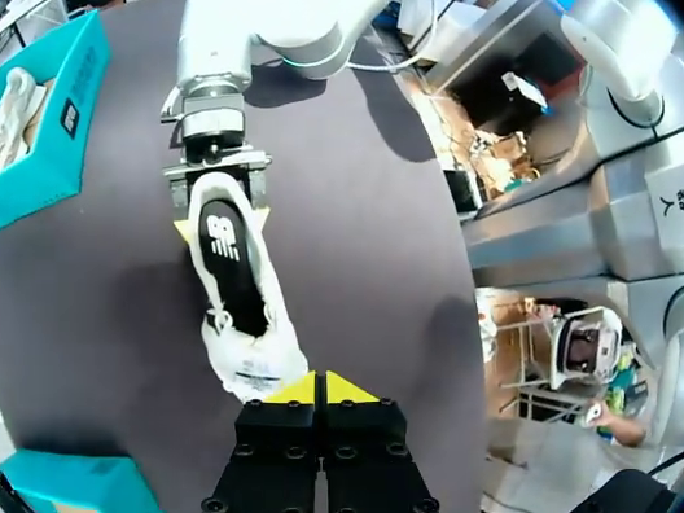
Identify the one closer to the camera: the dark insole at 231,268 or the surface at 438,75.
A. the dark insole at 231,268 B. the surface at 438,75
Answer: A. the dark insole at 231,268
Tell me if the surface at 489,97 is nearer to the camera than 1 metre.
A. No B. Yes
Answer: A. No
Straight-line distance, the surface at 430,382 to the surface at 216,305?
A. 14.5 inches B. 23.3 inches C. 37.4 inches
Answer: A. 14.5 inches
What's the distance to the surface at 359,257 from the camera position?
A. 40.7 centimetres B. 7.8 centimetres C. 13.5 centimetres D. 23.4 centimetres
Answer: A. 40.7 centimetres
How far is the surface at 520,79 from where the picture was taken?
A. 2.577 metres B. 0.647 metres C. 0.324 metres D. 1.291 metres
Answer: D. 1.291 metres
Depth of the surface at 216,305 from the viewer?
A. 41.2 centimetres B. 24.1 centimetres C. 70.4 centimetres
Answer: B. 24.1 centimetres
